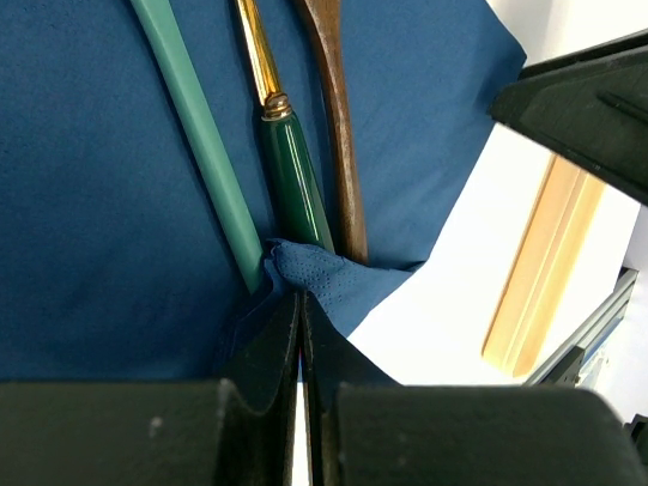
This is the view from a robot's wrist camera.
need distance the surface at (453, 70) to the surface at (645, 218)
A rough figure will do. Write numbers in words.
five hundred eighty-two millimetres
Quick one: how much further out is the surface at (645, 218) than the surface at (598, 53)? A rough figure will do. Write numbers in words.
four hundred thirty-six millimetres
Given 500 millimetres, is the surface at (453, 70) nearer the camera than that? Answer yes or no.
yes
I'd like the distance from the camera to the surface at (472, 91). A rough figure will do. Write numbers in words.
one hundred ninety-eight millimetres
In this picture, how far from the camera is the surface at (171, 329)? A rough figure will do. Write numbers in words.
one hundred twenty-four millimetres
